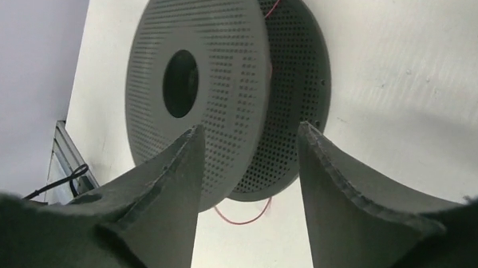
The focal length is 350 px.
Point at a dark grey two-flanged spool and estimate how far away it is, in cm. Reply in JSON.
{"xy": [299, 57], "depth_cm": 26.8}
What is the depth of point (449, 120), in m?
0.19
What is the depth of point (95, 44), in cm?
61.2
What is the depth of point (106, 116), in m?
0.55
